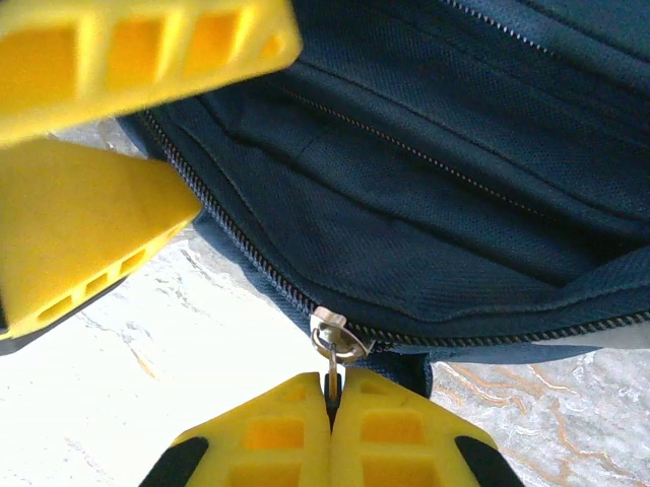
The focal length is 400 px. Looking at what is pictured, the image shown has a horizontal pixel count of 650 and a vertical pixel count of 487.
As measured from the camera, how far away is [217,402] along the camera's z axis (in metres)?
0.18

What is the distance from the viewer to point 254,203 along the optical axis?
0.11 meters

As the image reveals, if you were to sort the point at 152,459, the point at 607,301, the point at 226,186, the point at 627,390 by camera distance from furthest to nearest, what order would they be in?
the point at 152,459
the point at 627,390
the point at 226,186
the point at 607,301

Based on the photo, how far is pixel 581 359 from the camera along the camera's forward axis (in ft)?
0.52

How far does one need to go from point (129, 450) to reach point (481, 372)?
171mm

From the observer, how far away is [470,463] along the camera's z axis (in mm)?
56

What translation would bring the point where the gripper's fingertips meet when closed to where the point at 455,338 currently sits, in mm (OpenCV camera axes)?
(31, -12, 6)

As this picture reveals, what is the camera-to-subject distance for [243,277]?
0.604 feet

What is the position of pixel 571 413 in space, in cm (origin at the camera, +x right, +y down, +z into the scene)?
(10.0, 6.9, 16.0)

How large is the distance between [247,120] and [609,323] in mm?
118

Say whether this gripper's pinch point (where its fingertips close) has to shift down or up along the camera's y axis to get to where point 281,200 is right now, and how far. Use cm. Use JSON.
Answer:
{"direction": "up", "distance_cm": 4.9}

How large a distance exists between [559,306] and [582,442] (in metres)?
0.10

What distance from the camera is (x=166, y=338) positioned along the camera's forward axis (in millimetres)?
190

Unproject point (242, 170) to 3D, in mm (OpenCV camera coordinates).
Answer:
(-26, -22, 121)

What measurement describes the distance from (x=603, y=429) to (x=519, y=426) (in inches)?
1.25

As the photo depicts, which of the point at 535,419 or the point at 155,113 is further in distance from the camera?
the point at 535,419

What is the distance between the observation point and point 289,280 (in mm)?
101

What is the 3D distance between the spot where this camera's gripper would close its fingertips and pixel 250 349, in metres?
0.10

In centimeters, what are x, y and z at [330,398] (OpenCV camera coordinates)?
(0.1, 3.1, 7.9)

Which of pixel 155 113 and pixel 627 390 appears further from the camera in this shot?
pixel 627 390

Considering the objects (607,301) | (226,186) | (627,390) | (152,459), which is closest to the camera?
(607,301)

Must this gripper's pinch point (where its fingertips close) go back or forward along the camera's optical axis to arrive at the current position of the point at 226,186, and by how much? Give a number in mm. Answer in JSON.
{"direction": "forward", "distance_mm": 21}

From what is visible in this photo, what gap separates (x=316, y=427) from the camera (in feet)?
0.22

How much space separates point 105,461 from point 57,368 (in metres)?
0.05

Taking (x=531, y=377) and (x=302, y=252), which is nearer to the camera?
(x=302, y=252)

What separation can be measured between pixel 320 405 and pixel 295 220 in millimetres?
56

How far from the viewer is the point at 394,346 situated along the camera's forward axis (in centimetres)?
9.9
